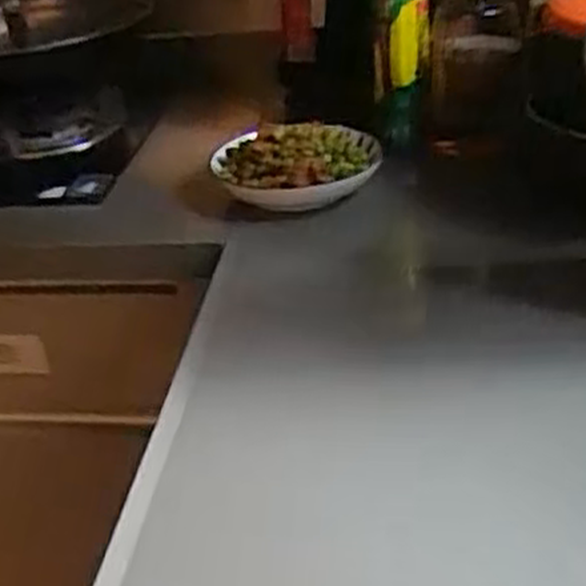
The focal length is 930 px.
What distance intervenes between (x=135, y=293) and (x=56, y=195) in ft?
0.51

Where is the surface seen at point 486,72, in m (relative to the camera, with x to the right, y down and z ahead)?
(0.208, -0.237, 1.000)

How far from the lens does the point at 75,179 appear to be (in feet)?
3.35

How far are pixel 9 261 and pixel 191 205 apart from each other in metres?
0.20

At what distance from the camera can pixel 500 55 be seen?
0.98 m

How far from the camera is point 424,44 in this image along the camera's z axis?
3.310 ft

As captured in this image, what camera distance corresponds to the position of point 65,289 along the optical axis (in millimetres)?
971

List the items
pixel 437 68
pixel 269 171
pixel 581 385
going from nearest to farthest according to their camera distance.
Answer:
pixel 581 385
pixel 269 171
pixel 437 68

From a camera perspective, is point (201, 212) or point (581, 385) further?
point (201, 212)

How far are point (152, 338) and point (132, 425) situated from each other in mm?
141

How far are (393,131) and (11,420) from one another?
0.56 meters

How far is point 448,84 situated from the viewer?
103.3 centimetres

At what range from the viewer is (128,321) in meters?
0.97

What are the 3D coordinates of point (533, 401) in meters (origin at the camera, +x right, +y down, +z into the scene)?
(0.191, 0.086, 0.746)

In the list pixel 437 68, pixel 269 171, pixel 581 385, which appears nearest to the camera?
pixel 581 385

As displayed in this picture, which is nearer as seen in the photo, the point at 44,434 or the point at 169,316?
the point at 169,316

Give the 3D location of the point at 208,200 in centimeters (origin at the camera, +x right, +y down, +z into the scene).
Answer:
(-8.9, -9.7, 97.2)

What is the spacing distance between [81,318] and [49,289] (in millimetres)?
45

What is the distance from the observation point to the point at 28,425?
42.11 inches

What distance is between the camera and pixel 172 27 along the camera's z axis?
1.31 meters

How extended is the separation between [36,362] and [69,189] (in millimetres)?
192

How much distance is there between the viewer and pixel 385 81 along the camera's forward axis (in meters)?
1.04
